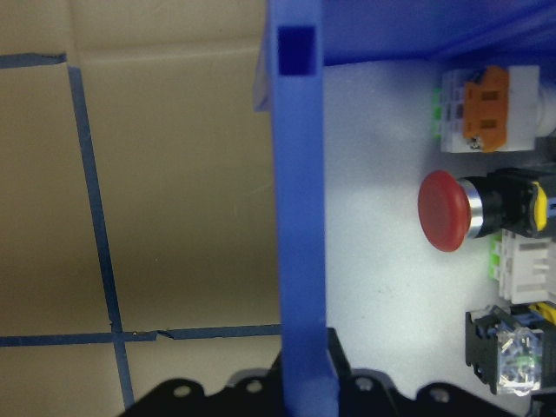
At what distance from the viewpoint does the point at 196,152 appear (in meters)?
0.33

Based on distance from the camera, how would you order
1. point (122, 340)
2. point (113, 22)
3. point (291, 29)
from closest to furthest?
point (291, 29) → point (113, 22) → point (122, 340)

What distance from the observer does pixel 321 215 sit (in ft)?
0.31

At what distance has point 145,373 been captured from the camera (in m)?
0.37

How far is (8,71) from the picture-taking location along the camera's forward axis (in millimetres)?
321

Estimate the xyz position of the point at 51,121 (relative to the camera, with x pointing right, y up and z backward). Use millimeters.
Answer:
(-188, 71, -327)

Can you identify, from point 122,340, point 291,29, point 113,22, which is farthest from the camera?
point 122,340

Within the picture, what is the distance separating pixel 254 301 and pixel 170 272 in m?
0.08

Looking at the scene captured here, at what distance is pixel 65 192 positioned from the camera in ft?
1.11

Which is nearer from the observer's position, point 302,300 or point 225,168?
point 302,300

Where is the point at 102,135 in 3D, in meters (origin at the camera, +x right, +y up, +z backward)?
(-0.147, 0.059, -0.329)

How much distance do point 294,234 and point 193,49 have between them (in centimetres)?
26.4

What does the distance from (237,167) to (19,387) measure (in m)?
0.30

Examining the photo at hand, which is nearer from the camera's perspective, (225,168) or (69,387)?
(225,168)

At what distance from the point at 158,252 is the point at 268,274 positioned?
97 mm

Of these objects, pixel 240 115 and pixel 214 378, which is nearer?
pixel 240 115

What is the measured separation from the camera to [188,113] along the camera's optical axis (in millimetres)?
324

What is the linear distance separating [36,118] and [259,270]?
0.22 meters

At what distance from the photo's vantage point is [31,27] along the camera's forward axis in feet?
1.03

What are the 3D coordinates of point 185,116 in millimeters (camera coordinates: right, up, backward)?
(-77, 73, -324)

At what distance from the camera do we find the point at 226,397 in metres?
0.11

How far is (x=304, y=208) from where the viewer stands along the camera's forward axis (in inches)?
3.71

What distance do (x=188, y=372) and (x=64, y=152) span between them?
22.2 cm
